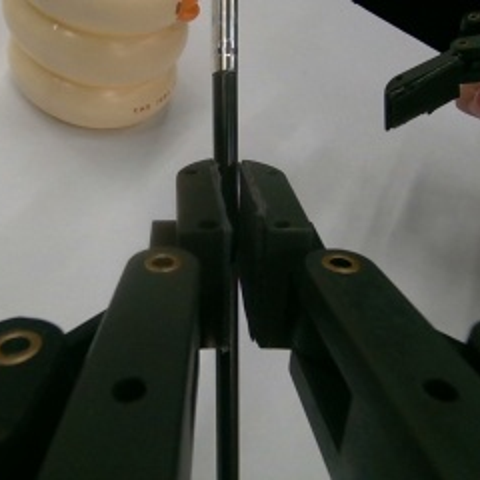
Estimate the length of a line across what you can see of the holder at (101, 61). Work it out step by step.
True span ≈ 9.4 cm
Opposite edges: (11, 65), (177, 65)
Apparent span = 177 - 11 = 166 px
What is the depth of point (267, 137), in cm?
30.4
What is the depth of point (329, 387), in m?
0.08
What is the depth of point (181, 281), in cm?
7.6
